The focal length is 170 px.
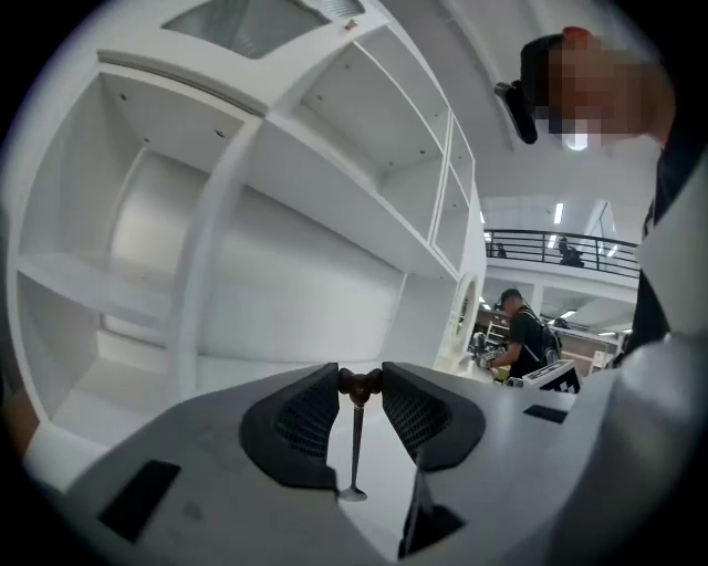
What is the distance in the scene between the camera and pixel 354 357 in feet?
2.061

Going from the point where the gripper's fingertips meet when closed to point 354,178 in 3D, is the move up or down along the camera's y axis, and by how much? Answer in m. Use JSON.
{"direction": "up", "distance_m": 0.204}

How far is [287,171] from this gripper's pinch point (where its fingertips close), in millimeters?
292

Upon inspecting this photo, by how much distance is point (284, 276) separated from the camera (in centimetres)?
42.4

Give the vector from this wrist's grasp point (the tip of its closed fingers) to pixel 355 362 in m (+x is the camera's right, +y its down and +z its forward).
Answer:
(-0.012, 0.266, 0.519)

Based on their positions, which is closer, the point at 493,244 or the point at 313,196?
the point at 313,196

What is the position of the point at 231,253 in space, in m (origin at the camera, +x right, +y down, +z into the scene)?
(-0.289, -0.066, 0.333)

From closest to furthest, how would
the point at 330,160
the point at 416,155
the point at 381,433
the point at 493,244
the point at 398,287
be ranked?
1. the point at 330,160
2. the point at 381,433
3. the point at 416,155
4. the point at 398,287
5. the point at 493,244

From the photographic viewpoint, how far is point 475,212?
1.375m

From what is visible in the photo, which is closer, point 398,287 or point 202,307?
point 202,307

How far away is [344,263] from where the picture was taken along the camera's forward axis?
21.08 inches

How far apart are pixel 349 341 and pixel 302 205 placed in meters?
0.474

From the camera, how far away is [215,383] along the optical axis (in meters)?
0.307

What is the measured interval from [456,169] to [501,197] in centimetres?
496.5

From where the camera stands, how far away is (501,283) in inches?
128.17

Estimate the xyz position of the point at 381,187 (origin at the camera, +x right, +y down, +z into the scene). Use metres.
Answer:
(0.088, -0.344, 0.555)

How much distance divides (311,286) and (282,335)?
0.533ft

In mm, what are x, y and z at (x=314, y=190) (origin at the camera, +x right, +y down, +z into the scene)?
(-76, -166, 276)

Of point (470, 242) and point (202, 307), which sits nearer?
point (202, 307)

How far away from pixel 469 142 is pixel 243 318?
17.679 feet

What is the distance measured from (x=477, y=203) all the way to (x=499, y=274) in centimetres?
266.3

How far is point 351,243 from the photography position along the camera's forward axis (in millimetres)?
540

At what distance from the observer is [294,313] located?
1.493 feet

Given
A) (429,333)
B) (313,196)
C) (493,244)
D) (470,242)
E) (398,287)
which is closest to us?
(313,196)

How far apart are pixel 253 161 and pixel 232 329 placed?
0.374m

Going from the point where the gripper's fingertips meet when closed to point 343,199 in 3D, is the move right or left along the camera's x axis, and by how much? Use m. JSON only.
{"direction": "left", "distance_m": 0.032}

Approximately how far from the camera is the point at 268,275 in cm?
39.5
